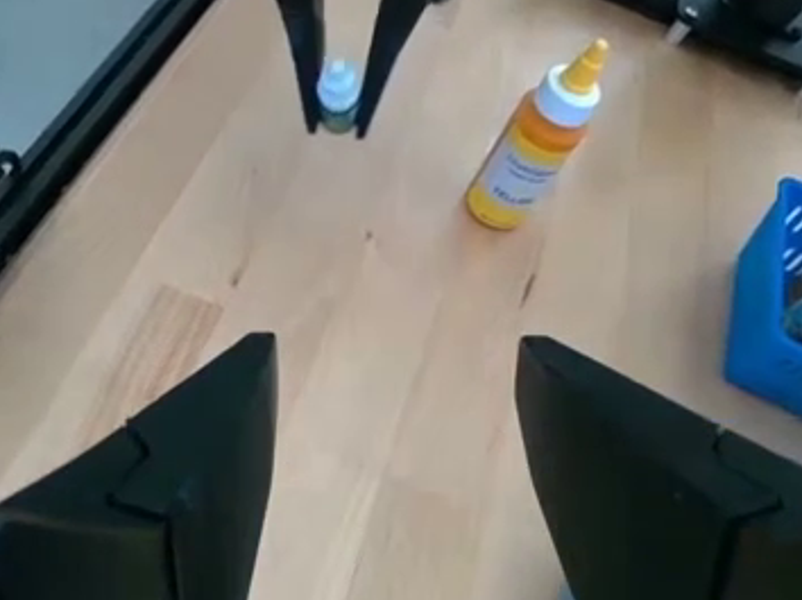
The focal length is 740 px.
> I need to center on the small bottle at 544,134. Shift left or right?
right
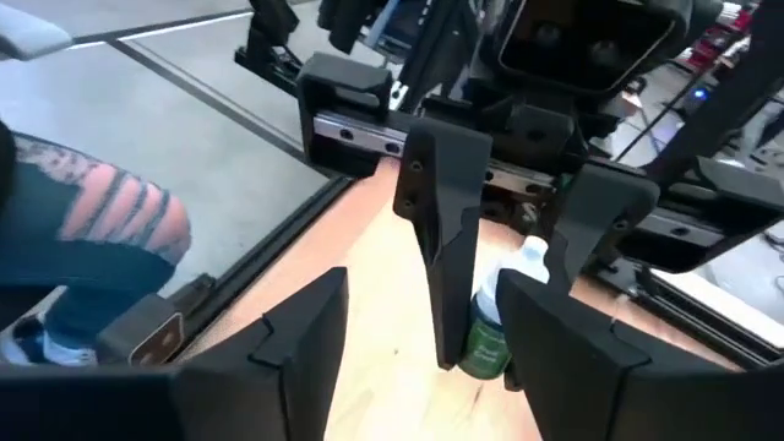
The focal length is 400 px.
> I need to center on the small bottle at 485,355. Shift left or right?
right
